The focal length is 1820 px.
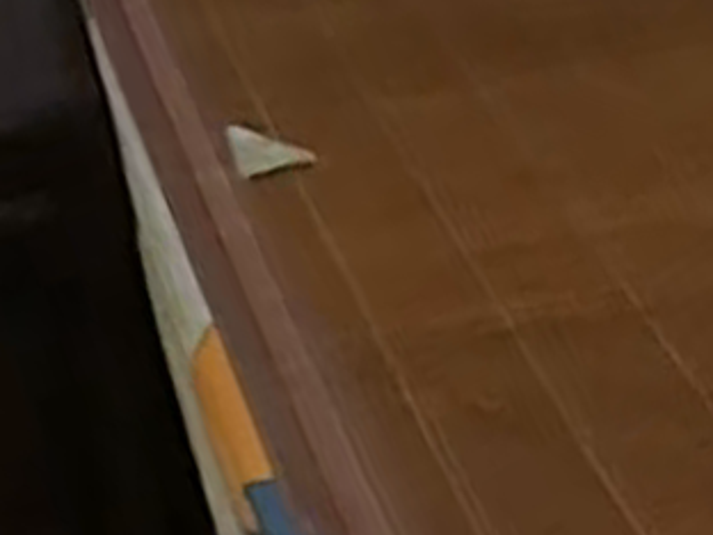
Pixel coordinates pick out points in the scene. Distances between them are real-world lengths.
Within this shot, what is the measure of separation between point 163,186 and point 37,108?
0.128 m

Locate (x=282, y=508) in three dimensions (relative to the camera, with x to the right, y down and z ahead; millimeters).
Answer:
(-24, 78, 598)

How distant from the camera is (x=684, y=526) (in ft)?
1.883

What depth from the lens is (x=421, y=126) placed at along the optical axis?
0.762 m

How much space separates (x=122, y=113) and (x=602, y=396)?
283mm

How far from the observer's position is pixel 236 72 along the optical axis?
0.817m

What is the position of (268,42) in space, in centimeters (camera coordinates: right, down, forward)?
(-4.0, -10.2, 81.8)

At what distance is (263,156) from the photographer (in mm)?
749

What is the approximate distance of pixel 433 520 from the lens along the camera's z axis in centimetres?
57.3

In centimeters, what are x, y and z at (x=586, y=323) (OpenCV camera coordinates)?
(8.5, 2.1, 67.1)

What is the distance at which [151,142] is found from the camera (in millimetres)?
764

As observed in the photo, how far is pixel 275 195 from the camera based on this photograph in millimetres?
737

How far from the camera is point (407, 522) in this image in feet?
1.895

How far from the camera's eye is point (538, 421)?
0.620 meters
